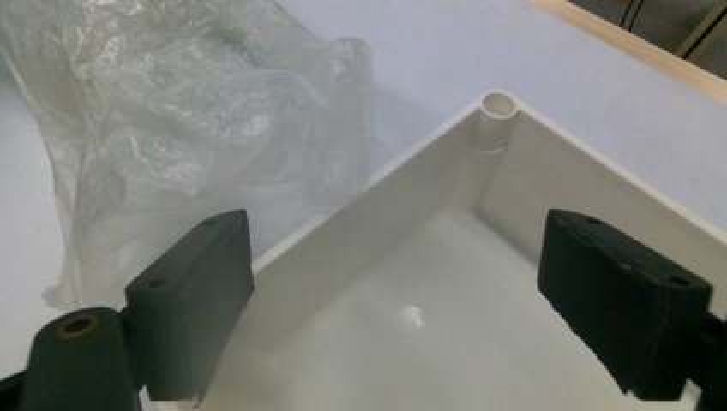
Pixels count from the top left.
- Where in the image do you see any tray wall, and how far from the camera (in mm)? (Use 'not visible' if it's out of view.)
- (412, 161), 168 millimetres
- Give me the depth of the surface at (640, 375). No need to be exact.
- 67 millimetres
